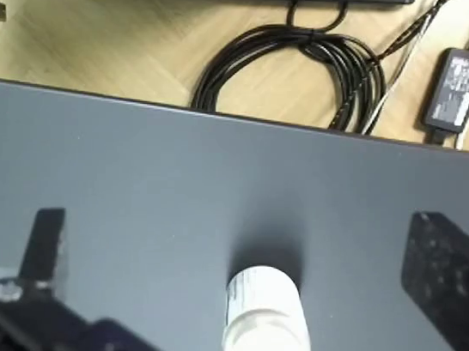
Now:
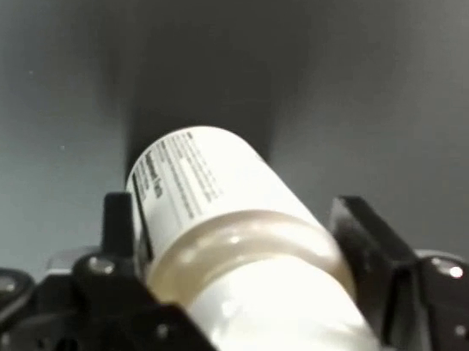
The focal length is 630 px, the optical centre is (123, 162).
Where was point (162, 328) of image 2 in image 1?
on the gripper
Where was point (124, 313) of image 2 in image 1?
on the gripper
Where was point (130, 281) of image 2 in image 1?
on the gripper
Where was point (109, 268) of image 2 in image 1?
on the gripper
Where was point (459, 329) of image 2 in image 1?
on the gripper
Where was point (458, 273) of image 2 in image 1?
on the gripper
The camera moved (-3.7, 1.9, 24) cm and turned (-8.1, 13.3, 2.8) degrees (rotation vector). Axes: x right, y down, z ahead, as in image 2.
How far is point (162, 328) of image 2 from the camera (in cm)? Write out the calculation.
Same point in image 1: it moves with the camera, so can't triangulate
Depth by eye ≈ 9.7 cm
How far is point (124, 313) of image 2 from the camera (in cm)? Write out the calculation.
Same point in image 1: it moves with the camera, so can't triangulate
Depth by eye ≈ 10.3 cm
